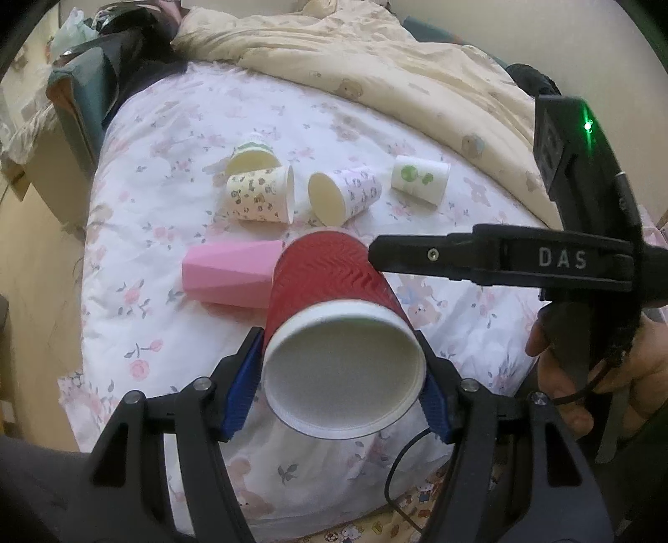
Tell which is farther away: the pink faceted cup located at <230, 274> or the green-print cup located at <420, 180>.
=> green-print cup
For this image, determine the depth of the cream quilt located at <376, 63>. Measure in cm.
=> 48.5
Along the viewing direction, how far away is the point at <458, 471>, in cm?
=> 4.1
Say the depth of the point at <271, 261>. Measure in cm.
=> 20.6
